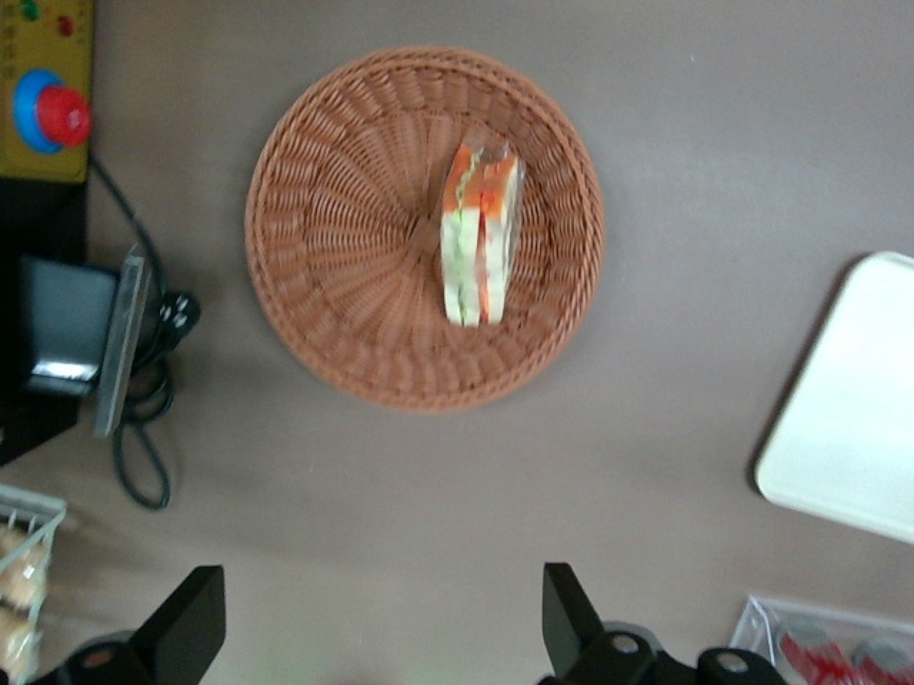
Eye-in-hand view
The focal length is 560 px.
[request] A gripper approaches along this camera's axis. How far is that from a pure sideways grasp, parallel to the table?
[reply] 77°
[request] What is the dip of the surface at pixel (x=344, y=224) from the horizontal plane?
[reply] 3°
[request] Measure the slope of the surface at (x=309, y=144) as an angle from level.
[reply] 54°
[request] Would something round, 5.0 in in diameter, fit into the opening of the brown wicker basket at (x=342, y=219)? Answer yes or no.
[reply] yes
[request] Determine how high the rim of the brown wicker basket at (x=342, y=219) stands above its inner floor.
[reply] 1.7 in
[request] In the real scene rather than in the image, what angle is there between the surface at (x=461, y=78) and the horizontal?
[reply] 59°
